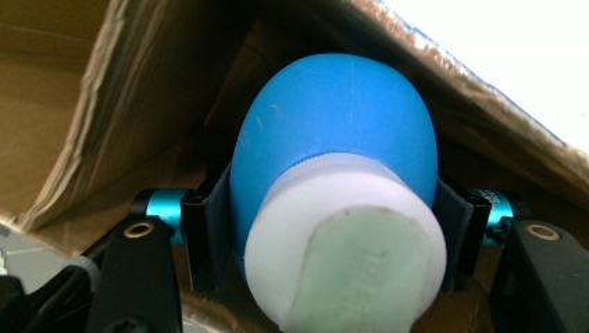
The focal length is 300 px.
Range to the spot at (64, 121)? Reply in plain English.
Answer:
The estimated depth of the spot at (64, 121) from the camera is 5 in.
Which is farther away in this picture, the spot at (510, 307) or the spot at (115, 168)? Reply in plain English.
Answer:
Between the spot at (510, 307) and the spot at (115, 168), the greater distance from the camera belongs to the spot at (115, 168).
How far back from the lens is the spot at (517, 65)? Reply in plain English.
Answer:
The spot at (517, 65) appears at a camera distance of 9 in.
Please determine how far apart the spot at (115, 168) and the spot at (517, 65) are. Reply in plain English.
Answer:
The spot at (115, 168) and the spot at (517, 65) sit about 10 in from each other.
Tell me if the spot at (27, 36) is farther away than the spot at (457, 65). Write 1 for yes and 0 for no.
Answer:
1
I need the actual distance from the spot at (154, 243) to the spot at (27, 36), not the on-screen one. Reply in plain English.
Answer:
Taking depth into account, the spot at (154, 243) and the spot at (27, 36) are 7 in apart.
